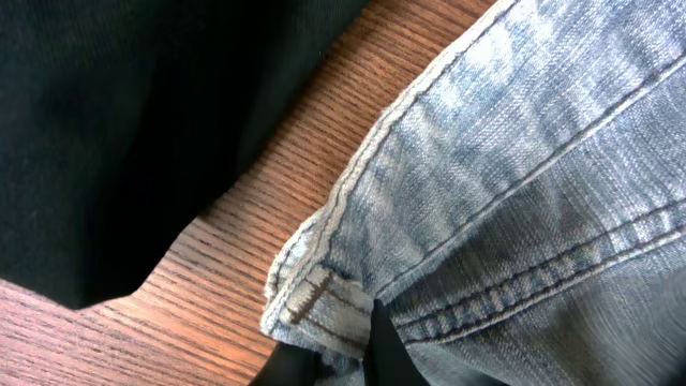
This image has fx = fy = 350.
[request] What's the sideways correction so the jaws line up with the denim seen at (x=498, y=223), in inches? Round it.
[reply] Right by 2 in.
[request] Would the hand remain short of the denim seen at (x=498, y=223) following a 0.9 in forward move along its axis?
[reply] Nope.
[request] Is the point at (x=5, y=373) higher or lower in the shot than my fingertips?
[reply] Lower.
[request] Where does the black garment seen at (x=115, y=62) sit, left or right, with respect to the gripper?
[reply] Left.
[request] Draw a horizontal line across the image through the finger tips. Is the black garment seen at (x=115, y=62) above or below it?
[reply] Above.
